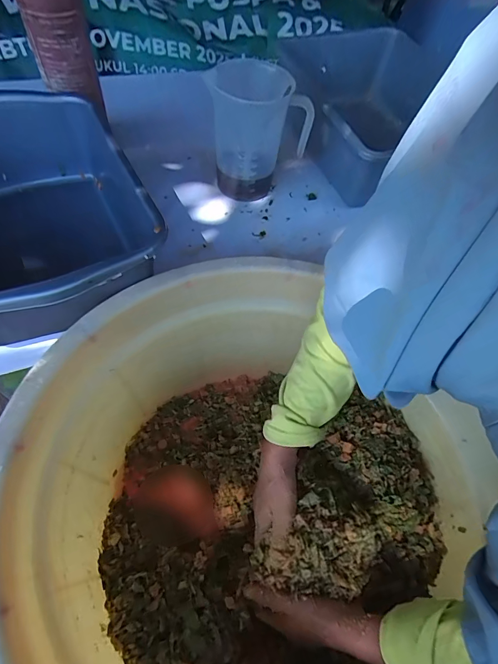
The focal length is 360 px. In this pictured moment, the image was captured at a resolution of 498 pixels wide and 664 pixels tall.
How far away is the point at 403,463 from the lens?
18.50 inches

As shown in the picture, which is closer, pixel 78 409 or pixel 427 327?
pixel 427 327

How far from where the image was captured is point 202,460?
0.532 m

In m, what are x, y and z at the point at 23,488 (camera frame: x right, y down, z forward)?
(-0.218, 0.153, 0.338)

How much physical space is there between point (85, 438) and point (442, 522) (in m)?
0.458

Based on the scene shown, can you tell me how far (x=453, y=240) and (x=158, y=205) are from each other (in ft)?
1.570

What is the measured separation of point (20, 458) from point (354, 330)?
0.349 metres

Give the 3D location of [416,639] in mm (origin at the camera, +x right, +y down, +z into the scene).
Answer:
(143, 263, 285)

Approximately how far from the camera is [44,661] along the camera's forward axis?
27.5 cm

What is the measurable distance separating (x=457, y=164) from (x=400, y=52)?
710 millimetres

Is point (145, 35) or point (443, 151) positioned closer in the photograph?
point (443, 151)

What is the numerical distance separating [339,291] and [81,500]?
0.387 meters

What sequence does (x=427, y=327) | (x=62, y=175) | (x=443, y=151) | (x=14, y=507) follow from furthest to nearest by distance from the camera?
1. (x=62, y=175)
2. (x=14, y=507)
3. (x=427, y=327)
4. (x=443, y=151)

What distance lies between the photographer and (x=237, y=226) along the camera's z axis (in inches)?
23.25

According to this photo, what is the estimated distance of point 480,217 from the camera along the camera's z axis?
20.7 centimetres

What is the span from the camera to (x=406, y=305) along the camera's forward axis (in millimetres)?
286

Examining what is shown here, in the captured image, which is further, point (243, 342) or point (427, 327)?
point (243, 342)

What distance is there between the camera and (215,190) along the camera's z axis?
0.630 metres

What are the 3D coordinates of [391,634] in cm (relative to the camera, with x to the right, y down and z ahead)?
(12.7, 27.2, 30.0)

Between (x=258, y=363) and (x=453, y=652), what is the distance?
1.406ft

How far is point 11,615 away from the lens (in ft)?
0.904

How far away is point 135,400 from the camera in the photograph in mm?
521

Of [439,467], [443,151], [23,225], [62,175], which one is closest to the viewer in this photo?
[443,151]
